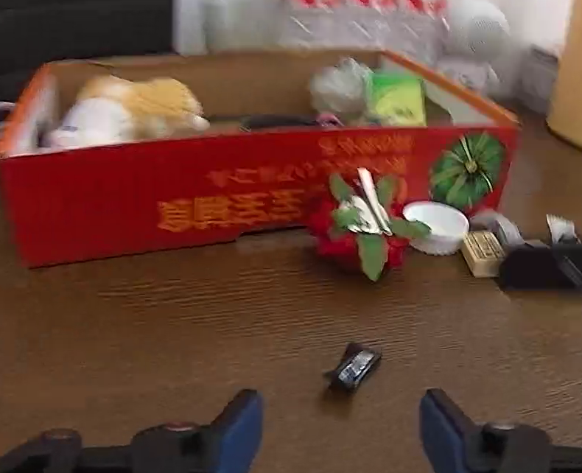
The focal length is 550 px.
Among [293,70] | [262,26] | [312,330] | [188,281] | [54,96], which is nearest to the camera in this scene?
[312,330]

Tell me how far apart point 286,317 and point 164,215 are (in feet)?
0.303

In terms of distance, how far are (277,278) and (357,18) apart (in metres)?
0.372

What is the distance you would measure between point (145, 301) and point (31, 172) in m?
0.092

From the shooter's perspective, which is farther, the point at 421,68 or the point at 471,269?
the point at 421,68

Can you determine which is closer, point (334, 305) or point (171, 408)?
point (171, 408)

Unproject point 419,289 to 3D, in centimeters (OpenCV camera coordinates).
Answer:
(7.0, 2.9, 29.5)

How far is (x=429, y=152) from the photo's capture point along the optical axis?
1.087 ft

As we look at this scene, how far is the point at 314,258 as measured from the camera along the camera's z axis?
31.8cm

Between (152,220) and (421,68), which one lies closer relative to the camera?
(152,220)

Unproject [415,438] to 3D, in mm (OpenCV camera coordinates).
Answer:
(50, 81, 208)

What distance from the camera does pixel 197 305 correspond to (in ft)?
0.907

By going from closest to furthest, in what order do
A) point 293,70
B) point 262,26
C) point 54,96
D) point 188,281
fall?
point 188,281 < point 54,96 < point 293,70 < point 262,26

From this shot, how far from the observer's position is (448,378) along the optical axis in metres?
0.238

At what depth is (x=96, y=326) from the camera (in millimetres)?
259

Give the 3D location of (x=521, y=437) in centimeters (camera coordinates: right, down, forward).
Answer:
(4.2, 3.7, 9.0)

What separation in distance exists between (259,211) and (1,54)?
1.056 ft

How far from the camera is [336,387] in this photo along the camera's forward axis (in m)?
0.231

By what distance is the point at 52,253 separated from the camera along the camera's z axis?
0.297 metres

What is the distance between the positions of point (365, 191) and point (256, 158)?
0.209ft

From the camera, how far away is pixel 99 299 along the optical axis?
277mm

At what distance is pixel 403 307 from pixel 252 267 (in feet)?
0.284

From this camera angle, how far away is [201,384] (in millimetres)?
230
